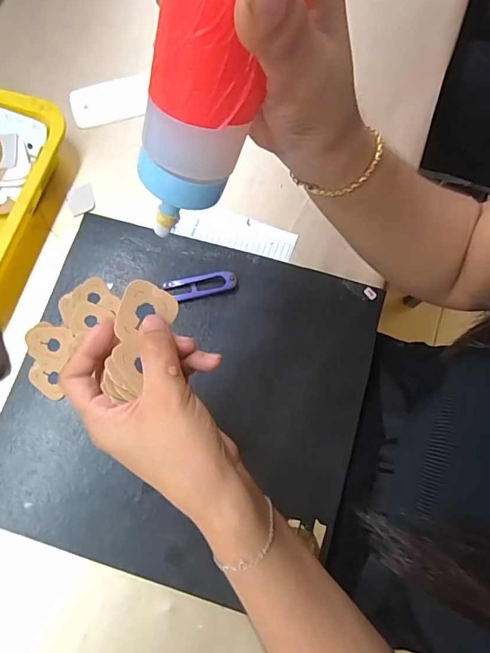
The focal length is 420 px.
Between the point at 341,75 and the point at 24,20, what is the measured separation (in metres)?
0.482

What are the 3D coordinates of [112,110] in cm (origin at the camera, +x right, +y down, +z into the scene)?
(-15.3, -23.4, 48.4)

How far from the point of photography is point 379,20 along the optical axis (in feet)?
1.780

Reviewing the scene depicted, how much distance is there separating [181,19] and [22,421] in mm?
322

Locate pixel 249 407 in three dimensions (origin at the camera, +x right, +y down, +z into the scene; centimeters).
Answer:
(0.0, 7.8, 38.2)

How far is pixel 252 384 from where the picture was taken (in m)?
0.388

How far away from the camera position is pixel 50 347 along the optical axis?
14.33 inches

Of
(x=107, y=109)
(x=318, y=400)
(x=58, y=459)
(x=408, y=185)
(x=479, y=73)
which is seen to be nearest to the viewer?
(x=408, y=185)

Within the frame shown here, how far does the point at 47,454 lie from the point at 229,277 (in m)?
0.227

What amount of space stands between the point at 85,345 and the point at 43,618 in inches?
10.24

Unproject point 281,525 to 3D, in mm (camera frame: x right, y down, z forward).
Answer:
(20, 125, 253)

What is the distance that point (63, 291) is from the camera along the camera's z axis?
1.284 ft

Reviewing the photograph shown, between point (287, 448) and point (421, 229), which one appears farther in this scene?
point (287, 448)

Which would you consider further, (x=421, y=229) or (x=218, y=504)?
(x=421, y=229)

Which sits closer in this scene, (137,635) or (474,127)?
(137,635)

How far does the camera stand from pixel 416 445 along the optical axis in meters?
0.339

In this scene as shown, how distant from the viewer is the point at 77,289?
15.09 inches

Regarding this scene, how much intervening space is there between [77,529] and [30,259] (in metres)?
0.274

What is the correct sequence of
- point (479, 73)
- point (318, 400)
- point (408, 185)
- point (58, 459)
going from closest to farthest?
1. point (408, 185)
2. point (58, 459)
3. point (318, 400)
4. point (479, 73)

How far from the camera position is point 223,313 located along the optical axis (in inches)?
15.89

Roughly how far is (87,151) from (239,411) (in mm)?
324

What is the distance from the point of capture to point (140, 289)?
9.88 inches

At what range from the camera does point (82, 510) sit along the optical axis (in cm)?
32.9
